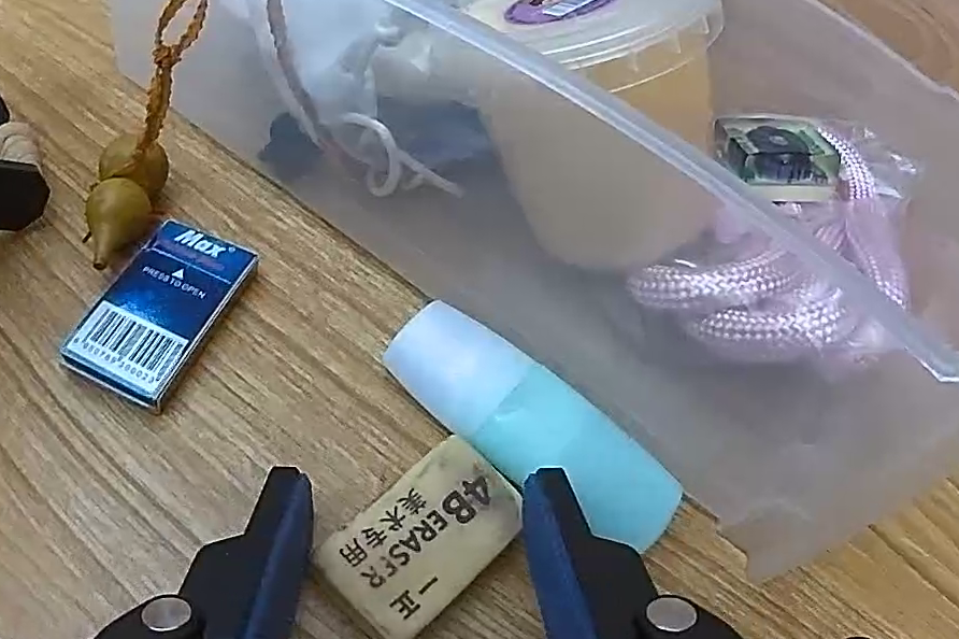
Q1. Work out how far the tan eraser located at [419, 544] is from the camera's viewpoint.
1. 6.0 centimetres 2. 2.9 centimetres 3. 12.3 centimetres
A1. 3

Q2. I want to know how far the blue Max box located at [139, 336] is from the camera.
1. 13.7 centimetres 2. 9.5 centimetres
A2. 1

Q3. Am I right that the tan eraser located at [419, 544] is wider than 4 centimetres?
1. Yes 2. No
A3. 2

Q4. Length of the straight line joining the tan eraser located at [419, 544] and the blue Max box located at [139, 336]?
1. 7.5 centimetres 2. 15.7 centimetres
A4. 1

